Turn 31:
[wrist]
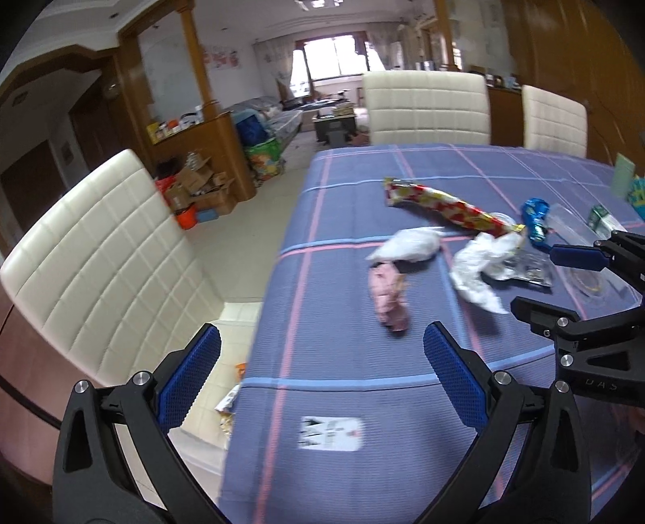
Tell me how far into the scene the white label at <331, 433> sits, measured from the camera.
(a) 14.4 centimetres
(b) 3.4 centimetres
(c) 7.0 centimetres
(a)
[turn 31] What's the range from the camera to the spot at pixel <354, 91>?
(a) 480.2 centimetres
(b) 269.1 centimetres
(a)
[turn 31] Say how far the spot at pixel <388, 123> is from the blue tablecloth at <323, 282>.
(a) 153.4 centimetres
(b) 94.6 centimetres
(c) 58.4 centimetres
(c)
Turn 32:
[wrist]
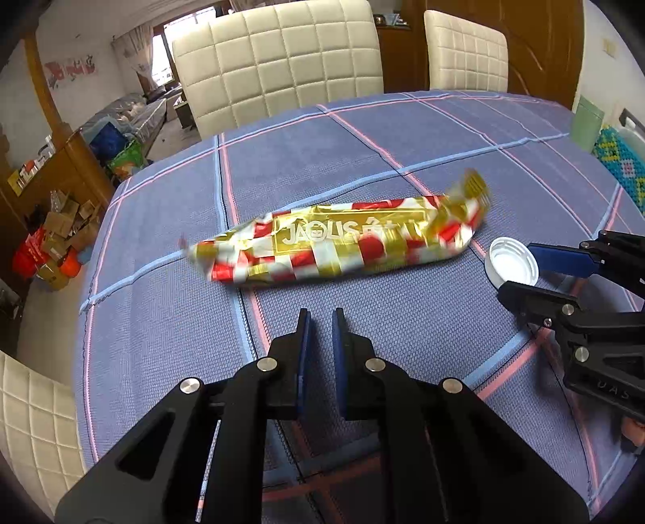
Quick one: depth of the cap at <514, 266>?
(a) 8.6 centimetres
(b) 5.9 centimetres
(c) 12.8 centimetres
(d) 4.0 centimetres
(c)
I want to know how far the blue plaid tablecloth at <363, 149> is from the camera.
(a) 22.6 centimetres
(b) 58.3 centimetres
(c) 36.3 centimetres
(a)
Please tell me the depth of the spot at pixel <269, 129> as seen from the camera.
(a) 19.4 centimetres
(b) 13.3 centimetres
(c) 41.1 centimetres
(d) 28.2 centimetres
(d)
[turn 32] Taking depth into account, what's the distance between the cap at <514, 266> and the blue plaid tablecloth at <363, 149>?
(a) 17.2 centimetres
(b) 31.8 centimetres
(a)
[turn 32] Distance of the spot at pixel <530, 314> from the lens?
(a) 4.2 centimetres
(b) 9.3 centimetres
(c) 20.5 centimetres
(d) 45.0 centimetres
(b)
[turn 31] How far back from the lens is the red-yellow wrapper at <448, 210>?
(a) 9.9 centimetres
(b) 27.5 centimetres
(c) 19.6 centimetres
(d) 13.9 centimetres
(b)
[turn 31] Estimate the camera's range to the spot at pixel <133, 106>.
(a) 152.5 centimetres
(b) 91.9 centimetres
(a)
